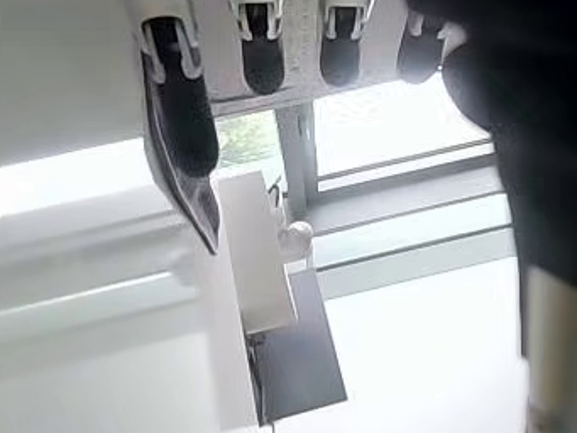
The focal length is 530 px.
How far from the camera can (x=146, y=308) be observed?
29.0cm

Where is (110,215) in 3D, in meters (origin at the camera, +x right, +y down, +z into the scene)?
(-0.083, -0.001, 0.259)

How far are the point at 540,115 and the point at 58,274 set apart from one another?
181mm

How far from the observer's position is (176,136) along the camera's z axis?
0.113 m

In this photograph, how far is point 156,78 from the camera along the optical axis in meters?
0.109

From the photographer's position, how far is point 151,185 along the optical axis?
338 mm

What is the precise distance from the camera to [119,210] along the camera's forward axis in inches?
10.80

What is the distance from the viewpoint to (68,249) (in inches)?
8.26

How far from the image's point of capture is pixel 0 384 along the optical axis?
0.159 metres

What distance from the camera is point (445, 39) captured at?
0.165 metres

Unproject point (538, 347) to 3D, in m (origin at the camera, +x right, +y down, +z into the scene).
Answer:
(0.032, 0.017, 0.067)

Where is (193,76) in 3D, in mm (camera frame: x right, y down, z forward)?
(-19, -29, 110)

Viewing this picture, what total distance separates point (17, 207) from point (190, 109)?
0.318 feet

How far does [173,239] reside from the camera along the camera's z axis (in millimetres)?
368
